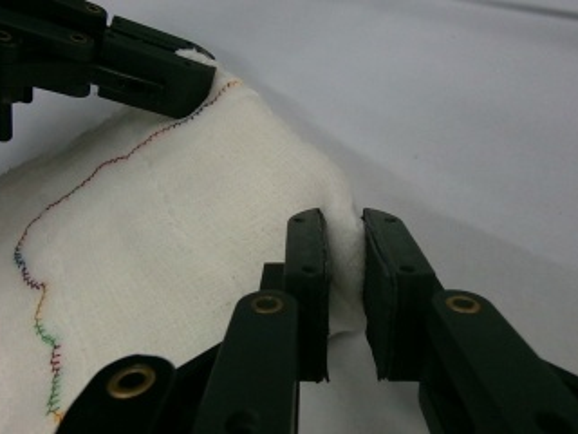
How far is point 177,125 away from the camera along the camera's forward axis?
16.9cm

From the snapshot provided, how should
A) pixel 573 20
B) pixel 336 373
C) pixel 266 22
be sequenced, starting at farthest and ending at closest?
pixel 266 22, pixel 573 20, pixel 336 373

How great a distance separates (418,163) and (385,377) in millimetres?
72

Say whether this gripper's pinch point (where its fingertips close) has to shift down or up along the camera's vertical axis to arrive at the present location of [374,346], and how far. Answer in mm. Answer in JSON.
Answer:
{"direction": "down", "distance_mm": 21}

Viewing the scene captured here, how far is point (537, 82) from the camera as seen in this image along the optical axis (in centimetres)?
12.1

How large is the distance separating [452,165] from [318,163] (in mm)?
42

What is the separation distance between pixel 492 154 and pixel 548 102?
25 mm

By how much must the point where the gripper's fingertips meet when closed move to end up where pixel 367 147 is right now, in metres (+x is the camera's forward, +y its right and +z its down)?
(0.023, 0.013, -0.031)

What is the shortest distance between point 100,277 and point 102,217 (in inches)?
1.27

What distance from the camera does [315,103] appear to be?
15.3 centimetres

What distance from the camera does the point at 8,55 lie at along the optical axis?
117 mm

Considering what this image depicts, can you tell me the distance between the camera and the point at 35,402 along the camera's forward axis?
118 mm

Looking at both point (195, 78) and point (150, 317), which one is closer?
point (150, 317)

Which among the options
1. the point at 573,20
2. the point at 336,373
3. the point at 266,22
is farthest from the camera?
the point at 266,22

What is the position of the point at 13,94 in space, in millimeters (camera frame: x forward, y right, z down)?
(126, -86, -38)

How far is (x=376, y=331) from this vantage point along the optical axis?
8.0cm

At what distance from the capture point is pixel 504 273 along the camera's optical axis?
0.100 metres

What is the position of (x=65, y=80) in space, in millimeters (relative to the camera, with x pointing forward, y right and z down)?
(139, -77, -47)

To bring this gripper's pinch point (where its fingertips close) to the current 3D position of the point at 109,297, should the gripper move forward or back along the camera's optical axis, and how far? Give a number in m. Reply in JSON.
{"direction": "forward", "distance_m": 0.020}

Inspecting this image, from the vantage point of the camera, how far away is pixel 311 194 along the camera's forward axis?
110 millimetres

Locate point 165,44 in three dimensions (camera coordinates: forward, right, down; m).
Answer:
(0.157, -0.049, -0.068)

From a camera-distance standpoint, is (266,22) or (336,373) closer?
(336,373)

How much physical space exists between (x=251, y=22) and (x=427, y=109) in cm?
10.8

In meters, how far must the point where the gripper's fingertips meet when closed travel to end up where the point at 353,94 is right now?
0.065

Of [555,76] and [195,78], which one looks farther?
[195,78]

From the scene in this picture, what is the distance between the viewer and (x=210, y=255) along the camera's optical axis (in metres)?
0.122

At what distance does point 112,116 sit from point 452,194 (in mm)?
161
